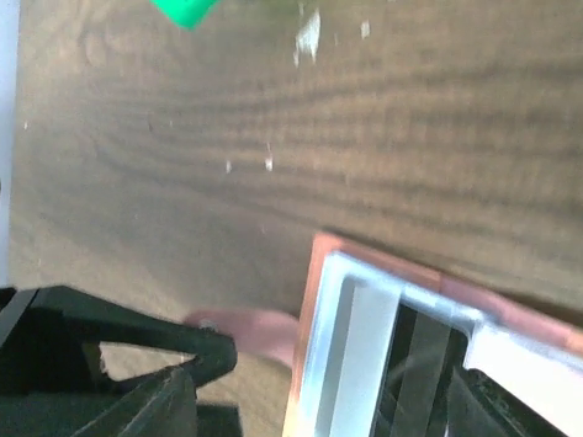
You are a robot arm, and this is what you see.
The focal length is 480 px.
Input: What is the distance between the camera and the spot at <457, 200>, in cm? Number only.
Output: 15.4
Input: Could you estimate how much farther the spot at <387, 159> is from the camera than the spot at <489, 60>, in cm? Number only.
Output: 2.9
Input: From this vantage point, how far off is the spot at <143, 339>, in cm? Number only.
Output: 19.2
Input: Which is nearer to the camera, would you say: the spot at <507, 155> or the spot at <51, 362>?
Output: spot at <507, 155>
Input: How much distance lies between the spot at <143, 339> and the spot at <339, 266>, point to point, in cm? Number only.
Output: 8.3
